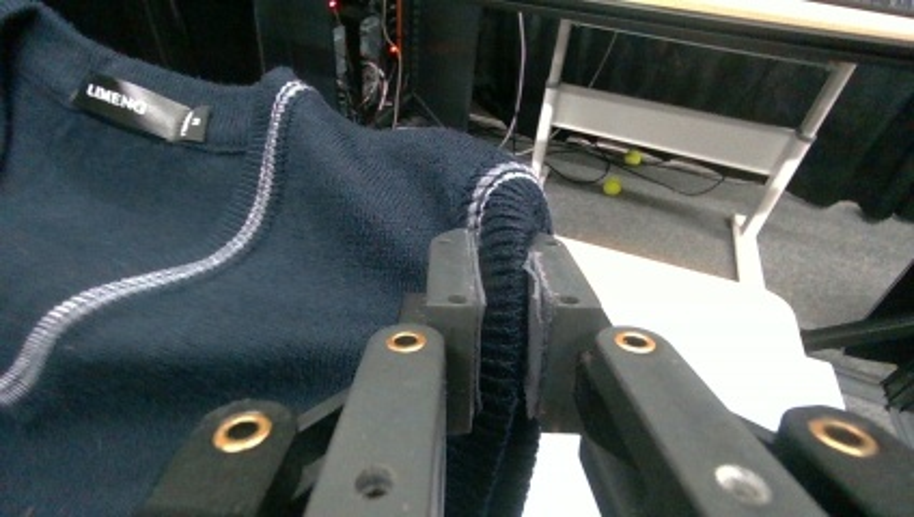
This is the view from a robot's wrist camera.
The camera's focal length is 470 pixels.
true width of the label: 1.7 cm
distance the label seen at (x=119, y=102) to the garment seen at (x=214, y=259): 9.0 cm
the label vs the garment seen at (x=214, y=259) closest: The garment
